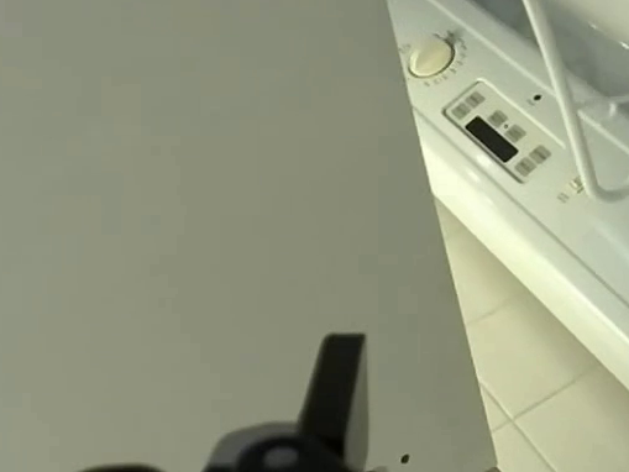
3D distance between the spot at pixel <536, 307> and the spot at pixel <253, 265> - 540mm
the spot at pixel <536, 307> depth - 870mm
Euclidean the spot at pixel <397, 461>–the spot at pixel <478, 255> - 497mm
distance from camera to the spot at pixel <397, 461> - 460mm
the spot at pixel <546, 366> to the spot at pixel <514, 251> straight line - 112mm
the spot at pixel <253, 265> z-depth - 391mm
how much farther the spot at pixel <514, 251> is than the spot at pixel <239, 358> - 410mm
